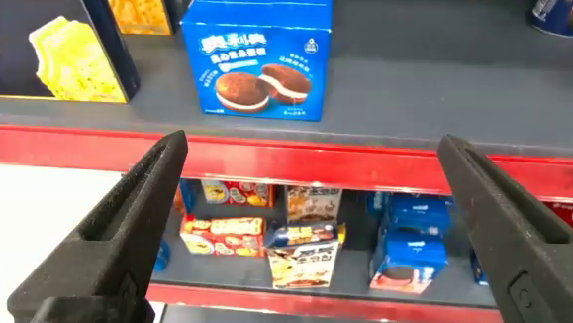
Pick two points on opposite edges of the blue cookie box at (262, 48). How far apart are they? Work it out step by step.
Real size ≈ 9.7 cm
Edges: (186, 45), (329, 51)
Size in the image = sqrt((329 - 186)^2 + (51 - 45)^2) = 143 px
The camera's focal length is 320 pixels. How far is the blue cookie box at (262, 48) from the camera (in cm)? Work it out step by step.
Distance from the camera = focal length * real size / size in the image = 320 * 9.7 / 143 = 21.7 cm
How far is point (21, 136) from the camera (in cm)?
25.6
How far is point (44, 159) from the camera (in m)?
0.27
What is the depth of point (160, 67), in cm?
31.2
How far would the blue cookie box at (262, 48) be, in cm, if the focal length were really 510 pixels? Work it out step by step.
Distance from the camera = focal length * real size / size in the image = 510 * 9.7 / 143 = 34.6 cm
